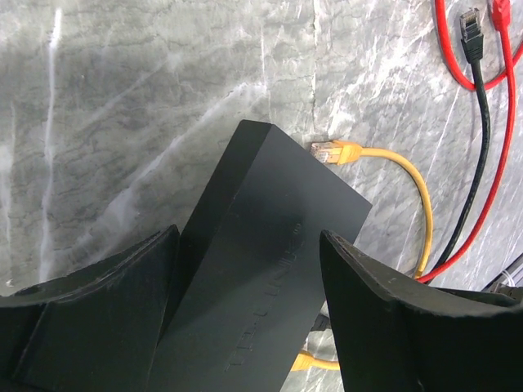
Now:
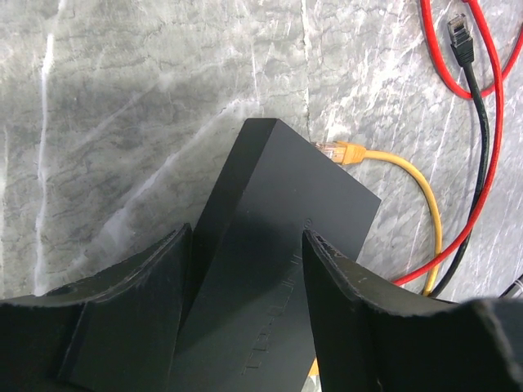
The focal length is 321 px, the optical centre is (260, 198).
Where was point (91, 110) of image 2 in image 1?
[99, 89]
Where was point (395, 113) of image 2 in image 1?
[400, 102]
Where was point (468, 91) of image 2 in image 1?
[473, 83]
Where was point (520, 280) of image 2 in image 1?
[507, 270]
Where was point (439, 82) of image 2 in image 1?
[445, 72]
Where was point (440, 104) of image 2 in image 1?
[444, 94]
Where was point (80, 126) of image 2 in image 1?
[87, 104]
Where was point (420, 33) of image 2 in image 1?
[430, 20]
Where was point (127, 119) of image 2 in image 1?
[135, 99]
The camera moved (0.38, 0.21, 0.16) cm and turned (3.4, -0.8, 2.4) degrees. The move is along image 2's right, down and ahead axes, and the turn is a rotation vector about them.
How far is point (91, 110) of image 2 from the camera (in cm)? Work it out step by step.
Same point in image 1: (99, 89)
Lens distortion: small
Without the rotation = (99, 89) rotated by (-3.4, 0.8, -2.4) degrees = (103, 117)
Shift in x = 103 − 91 = 12 px
Pixels from centre = 103 − 260 = -157 px
Depth = (focal length × move right − pixels from centre × move ahead) ÷ shift = (321 × 0.38 − (-157) × 0.16) ÷ 12 = (121.98 − (-25.12)) ÷ 12 = 147.1 ÷ 12 = 12.3 cm
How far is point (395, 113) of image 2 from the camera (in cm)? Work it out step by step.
Same point in image 1: (400, 102)
Lens distortion: small
Without the rotation = (400, 102) rotated by (-3.4, 0.8, -2.4) degrees = (399, 116)
Shift in x = 399 − 395 = 4 px, too small to triangulate
Depth ≈ 23.5 cm
